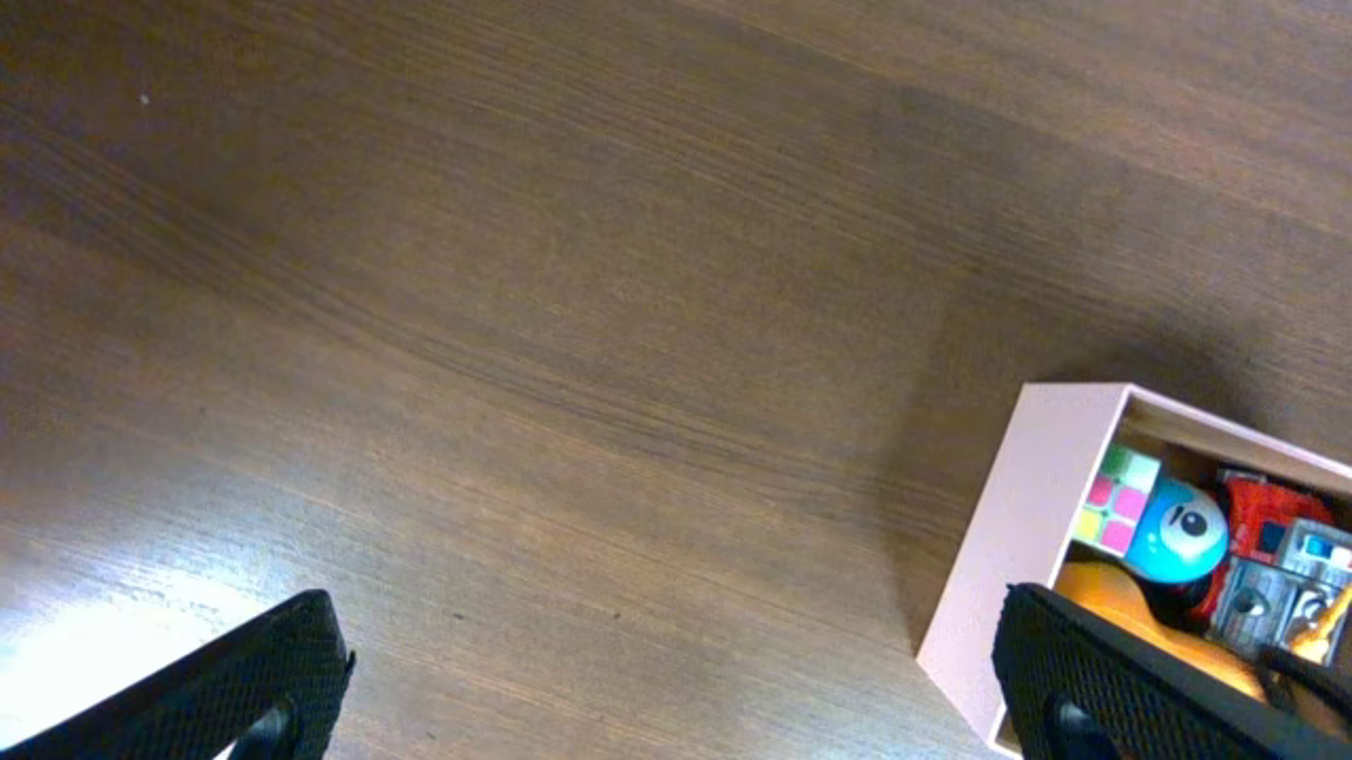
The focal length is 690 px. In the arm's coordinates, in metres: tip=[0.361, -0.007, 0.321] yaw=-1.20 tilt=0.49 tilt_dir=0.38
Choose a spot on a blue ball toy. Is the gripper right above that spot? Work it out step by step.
Blue ball toy: at (1175, 552)
Where the gripper would land: (680, 452)
Error right in the picture: about 0.269 m
Error up in the picture: about -0.048 m
Picture right, in the arm's axes = (cos(yaw), sin(yaw)) = (cos(-1.20), sin(-1.20)) = (0.362, -0.932)
Picture up, in the arm's axes = (-sin(yaw), cos(yaw)) = (0.932, 0.362)
Move = error right * picture right + error up * picture up = 0.269 * (0.362, -0.932) + (-0.048) * (0.932, 0.362) = (0.053, -0.268) m
Goal = tip + move = (0.361, -0.007) + (0.053, -0.268) = (0.414, -0.275) m
Length of the move = sqrt(0.053^2 + (-0.268)^2) = 0.273 m
Lined up (within 0.02 m)? 0.273 >= 0.02, so no
